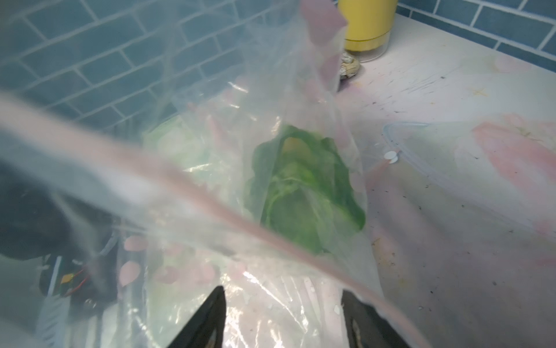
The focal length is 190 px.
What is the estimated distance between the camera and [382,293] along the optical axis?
214 millimetres

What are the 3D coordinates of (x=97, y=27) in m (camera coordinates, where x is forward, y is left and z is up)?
(0.363, 0.341, 0.266)

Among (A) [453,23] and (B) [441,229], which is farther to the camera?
(A) [453,23]

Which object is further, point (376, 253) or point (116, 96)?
point (116, 96)

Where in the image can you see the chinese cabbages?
[306, 193]

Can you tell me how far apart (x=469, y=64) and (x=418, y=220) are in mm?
339

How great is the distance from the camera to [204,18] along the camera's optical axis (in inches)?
16.63

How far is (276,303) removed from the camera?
0.741 ft

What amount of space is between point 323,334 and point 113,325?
263 mm

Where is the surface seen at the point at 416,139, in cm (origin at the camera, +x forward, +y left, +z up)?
(30.8, -21.4, 6.1)

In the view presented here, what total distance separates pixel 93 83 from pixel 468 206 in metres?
0.690

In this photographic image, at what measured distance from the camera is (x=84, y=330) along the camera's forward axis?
25.3 centimetres

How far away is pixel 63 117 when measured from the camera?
0.432 meters

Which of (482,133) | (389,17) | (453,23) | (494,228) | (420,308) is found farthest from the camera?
(453,23)

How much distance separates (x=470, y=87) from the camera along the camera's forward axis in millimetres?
342

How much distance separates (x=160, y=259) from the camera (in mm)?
277

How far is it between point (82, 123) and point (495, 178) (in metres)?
0.777

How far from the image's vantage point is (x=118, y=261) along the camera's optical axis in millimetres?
288
